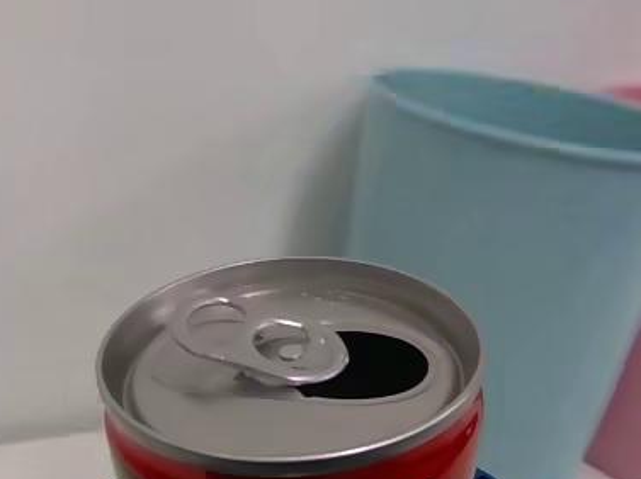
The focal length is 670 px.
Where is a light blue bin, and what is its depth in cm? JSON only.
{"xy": [556, 235], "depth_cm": 26.7}
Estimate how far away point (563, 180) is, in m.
0.26
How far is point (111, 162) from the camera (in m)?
0.34
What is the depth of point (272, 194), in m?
0.38
